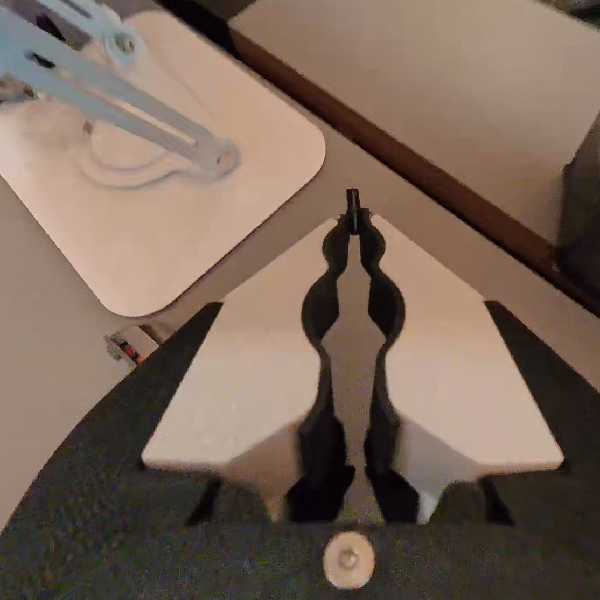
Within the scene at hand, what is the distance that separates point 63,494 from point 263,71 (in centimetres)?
34.1

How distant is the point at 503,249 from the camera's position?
246 millimetres

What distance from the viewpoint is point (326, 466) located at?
0.694 ft

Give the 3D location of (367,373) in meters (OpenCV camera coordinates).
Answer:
(0.037, 0.037, 0.226)

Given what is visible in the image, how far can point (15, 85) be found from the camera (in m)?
0.330

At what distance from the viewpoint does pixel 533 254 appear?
9.12 inches

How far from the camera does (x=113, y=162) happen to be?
29.3 cm

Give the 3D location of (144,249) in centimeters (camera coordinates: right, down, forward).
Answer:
(-9.1, -3.3, 27.5)

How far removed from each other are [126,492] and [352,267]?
0.636 ft

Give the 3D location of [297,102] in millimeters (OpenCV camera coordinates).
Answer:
(0, -140, 294)

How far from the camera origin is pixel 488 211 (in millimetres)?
243

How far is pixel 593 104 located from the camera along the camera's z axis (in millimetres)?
244

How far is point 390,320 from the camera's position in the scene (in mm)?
103

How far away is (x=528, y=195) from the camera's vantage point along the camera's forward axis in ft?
0.775
